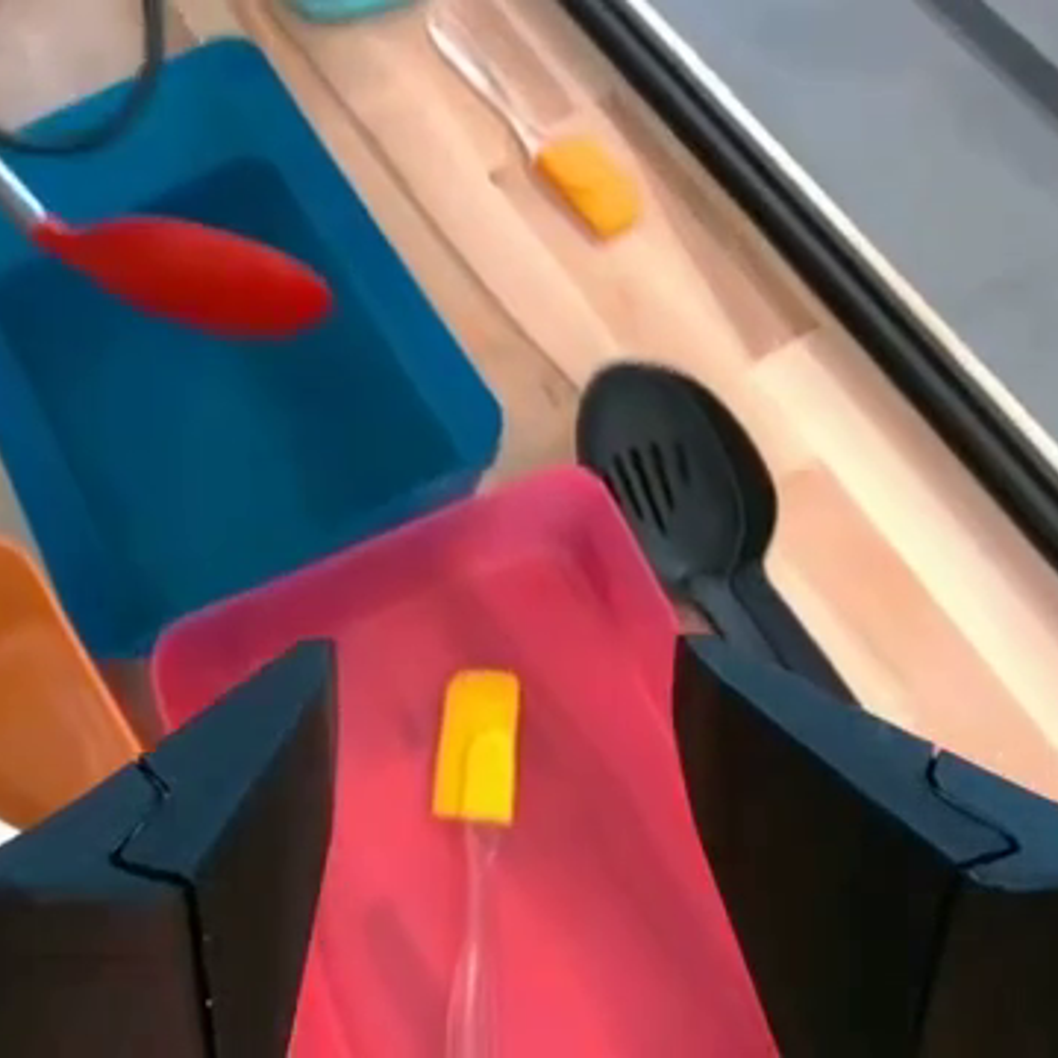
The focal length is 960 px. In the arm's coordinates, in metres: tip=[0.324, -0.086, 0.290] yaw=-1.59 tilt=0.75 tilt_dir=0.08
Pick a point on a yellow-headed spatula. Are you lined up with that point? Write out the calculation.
Yellow-headed spatula: pixel (477, 750)
Where the gripper would land, going straight down: (532, 842)
Gap right in the image ≈ -0.021 m
Gap up in the image ≈ 0.035 m
Image right, in the arm's axes = (cos(yaw), sin(yaw)) = (cos(-1.59), sin(-1.59)) = (-0.019, -1.000)
Image up, in the arm's axes = (-sin(yaw), cos(yaw)) = (1.000, -0.019)
Move = gap right * image right + gap up * image up = -0.021 * (-0.019, -1.000) + 0.035 * (1.000, -0.019) = (0.035, 0.020) m
Target = tip + move = (0.324, -0.086) + (0.035, 0.020) = (0.359, -0.066) m
Length of the move = sqrt(0.035^2 + 0.020^2) = 0.040 m
Lined up (within 0.02 m)? 0.040 >= 0.02, so no
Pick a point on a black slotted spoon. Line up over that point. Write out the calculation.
Black slotted spoon: pixel (674, 501)
Where the gripper would land, going straight down: (532, 842)
Gap right in the image ≈ 0.067 m
Gap up in the image ≈ 0.141 m
Image right, in the arm's axes = (cos(yaw), sin(yaw)) = (cos(-1.59), sin(-1.59)) = (-0.019, -1.000)
Image up, in the arm's axes = (-sin(yaw), cos(yaw)) = (1.000, -0.019)
Move = gap right * image right + gap up * image up = 0.067 * (-0.019, -1.000) + 0.141 * (1.000, -0.019) = (0.140, -0.070) m
Target = tip + move = (0.324, -0.086) + (0.140, -0.070) = (0.464, -0.156) m
Length of the move = sqrt(0.140^2 + (-0.070)^2) = 0.157 m
Lined up already (within 0.02 m)? 0.157 >= 0.02, so no
